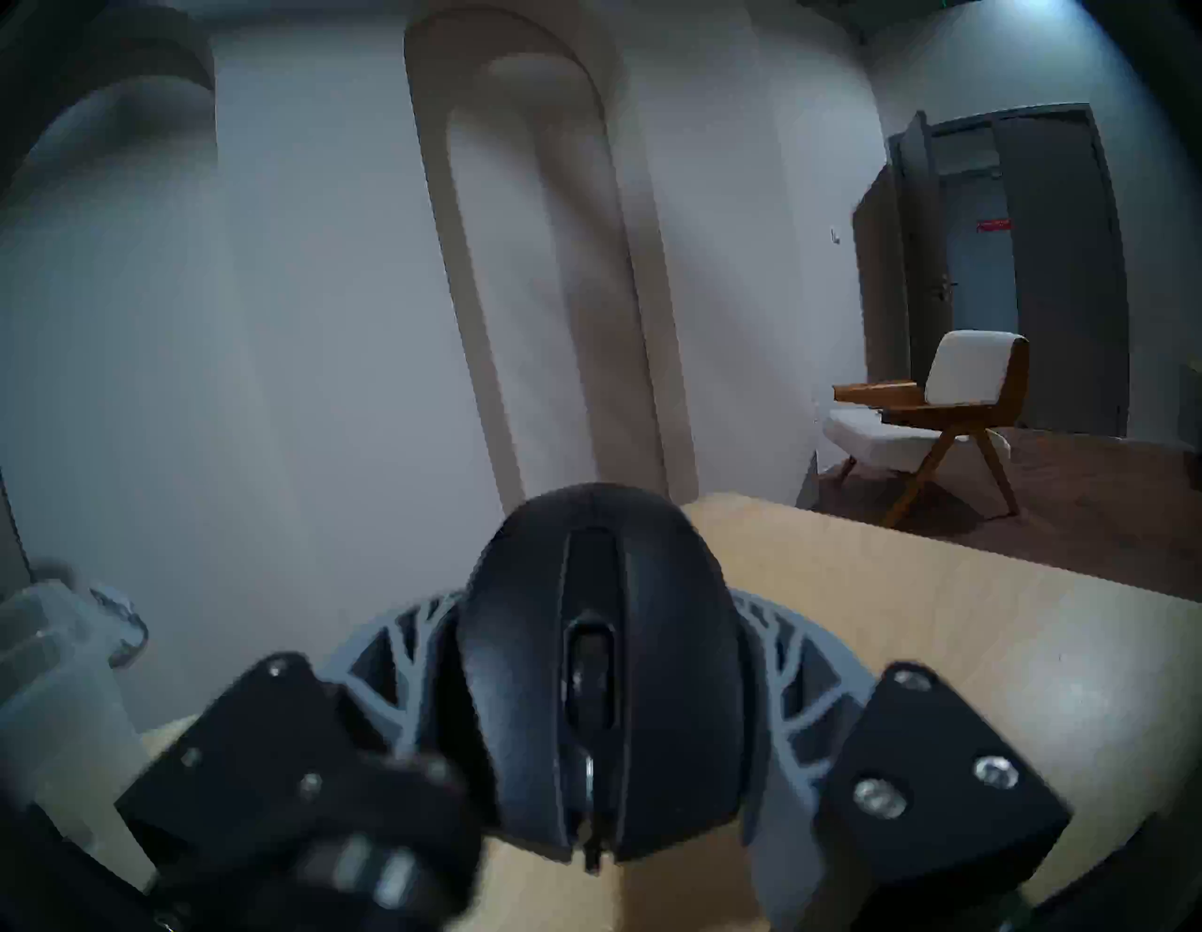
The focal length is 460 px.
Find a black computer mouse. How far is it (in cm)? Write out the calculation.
Position in the image: (598, 639)
Edges: (469, 696), (746, 652)
Span in the image = √((746 - 469)² + (696 - 652)²) = 280 px
Physical span ≈ 5.2 cm
Distance from the camera = focal length × physical span / span in the image = 460 × 5.2 / 280 = 8.5 cm
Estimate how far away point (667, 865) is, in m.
0.178
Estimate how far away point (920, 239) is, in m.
2.867
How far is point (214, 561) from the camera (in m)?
1.066
